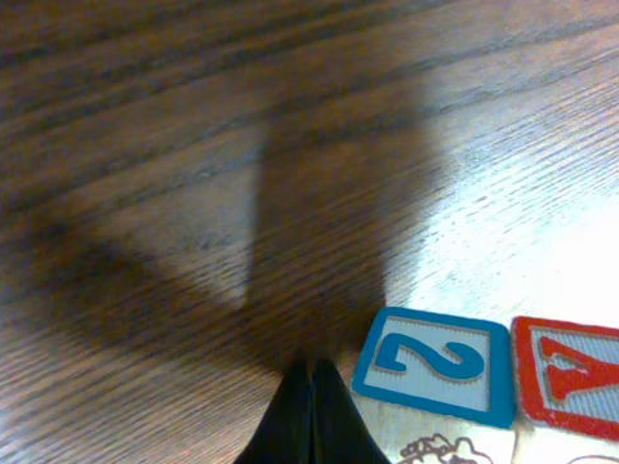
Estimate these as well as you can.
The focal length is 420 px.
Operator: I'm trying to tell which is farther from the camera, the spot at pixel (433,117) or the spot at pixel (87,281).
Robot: spot at pixel (433,117)
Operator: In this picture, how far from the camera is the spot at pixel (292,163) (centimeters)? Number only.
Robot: 7.8
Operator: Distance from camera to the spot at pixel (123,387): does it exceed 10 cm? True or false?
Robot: False.
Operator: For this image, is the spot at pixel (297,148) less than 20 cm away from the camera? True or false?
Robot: True.
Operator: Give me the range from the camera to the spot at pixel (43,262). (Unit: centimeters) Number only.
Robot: 6.4
